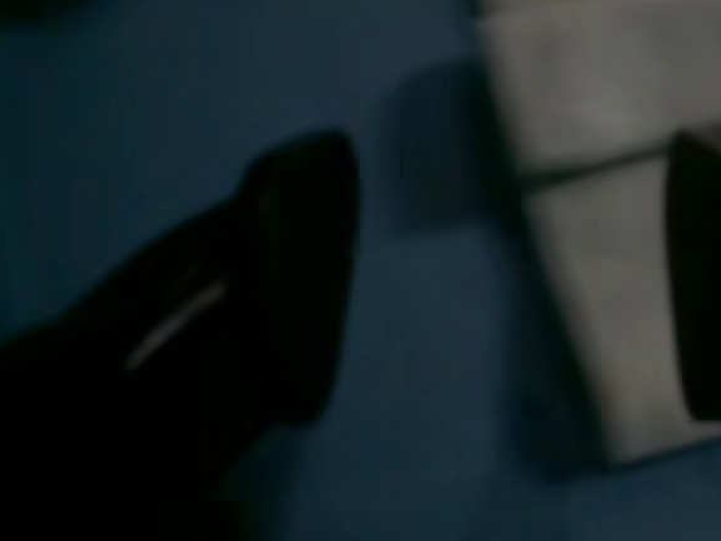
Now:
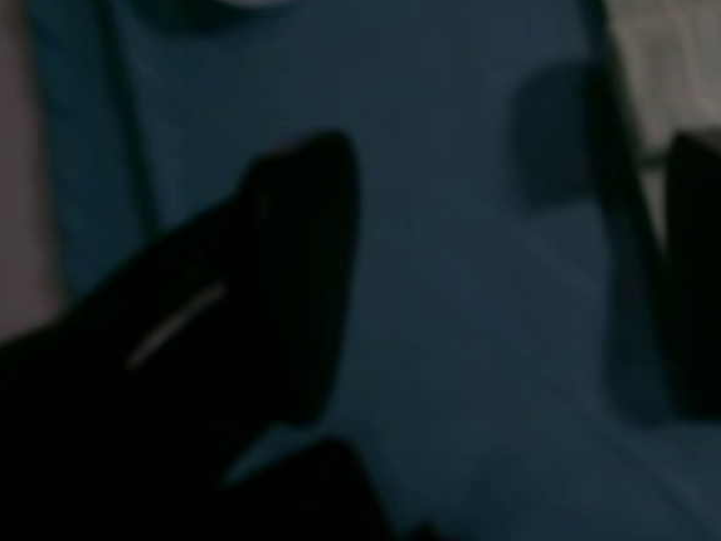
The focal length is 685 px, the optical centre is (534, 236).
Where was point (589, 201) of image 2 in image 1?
[473, 225]
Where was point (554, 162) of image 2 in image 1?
[435, 182]
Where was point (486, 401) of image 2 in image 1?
[360, 464]
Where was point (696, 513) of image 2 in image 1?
out of view
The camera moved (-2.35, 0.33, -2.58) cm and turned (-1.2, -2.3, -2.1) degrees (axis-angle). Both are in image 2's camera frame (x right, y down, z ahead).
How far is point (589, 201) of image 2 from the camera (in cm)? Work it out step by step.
In image 1: (473, 225)
Lens distortion: small
Corrected for the turn = (473, 225) rotated by (1.2, 2.3, 2.1) degrees = (501, 209)
Shift in x = 501 − 589 = -88 px
Pixels from centre = 501 − 534 = -33 px
Depth = (focal length × move right − pixels from centre × move ahead) / shift = (685 × (-2.35) − (-33) × (-2.58)) / (-88) = (-1609.75 − 85.14) / (-88) = -1694.89 / (-88) = 19.3 cm
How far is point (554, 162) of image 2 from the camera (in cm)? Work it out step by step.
In image 1: (435, 182)
Lens distortion: small
Corrected for the turn = (435, 182) rotated by (1.2, 2.3, 2.1) degrees = (465, 165)
Shift in x = 465 − 554 = -89 px
Pixels from centre = 465 − 534 = -69 px
Depth = (focal length × move right − pixels from centre × move ahead) / shift = (685 × (-2.35) − (-69) × (-2.58)) / (-89) = (-1609.75 − 178.02) / (-89) = -1787.77 / (-89) = 20.1 cm
